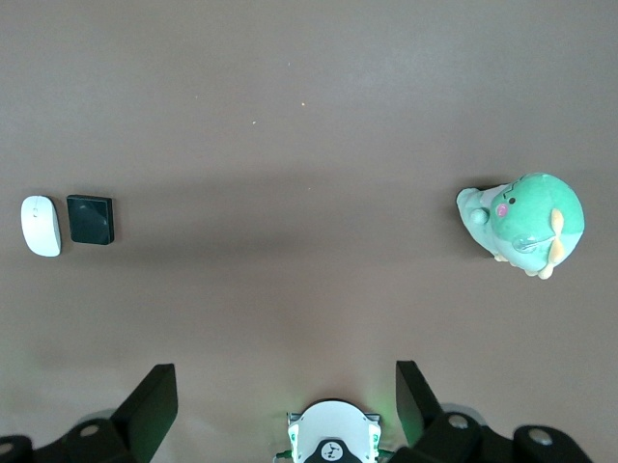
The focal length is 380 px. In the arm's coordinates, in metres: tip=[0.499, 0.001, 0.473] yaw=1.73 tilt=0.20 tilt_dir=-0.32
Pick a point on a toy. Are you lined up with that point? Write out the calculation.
Toy: pixel (526, 221)
Where the gripper would land: (327, 186)
Error right in the image: about 0.244 m
Error up in the image: about -0.013 m
Image right, in the arm's axes = (cos(yaw), sin(yaw)) = (cos(1.73), sin(1.73)) = (-0.159, 0.987)
Image up, in the arm's axes = (-sin(yaw), cos(yaw)) = (-0.987, -0.159)
Move = error right * image right + error up * image up = 0.244 * (-0.159, 0.987) + (-0.013) * (-0.987, -0.159) = (-0.026, 0.243) m
Goal = tip + move = (0.499, 0.001) + (-0.026, 0.243) = (0.473, 0.244) m
Length of the move = sqrt((-0.026)^2 + 0.243^2) = 0.244 m
Lined up (within 0.02 m)? 0.244 >= 0.02, so no
